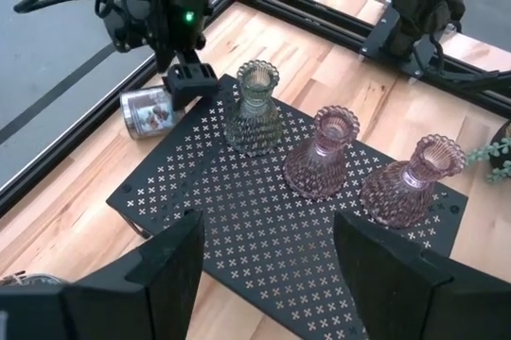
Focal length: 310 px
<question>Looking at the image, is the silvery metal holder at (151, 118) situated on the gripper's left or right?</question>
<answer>Left, I think.</answer>
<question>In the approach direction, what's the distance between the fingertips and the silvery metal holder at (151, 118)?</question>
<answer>Roughly 33.5 centimeters.</answer>
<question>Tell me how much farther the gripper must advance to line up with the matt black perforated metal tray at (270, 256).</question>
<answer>Around 15.1 centimeters forward.</answer>
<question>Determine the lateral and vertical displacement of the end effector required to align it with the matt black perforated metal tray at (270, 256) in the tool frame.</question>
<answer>It's 1.4 centimeters right and 11.9 centimeters down in the gripper's frame.</answer>
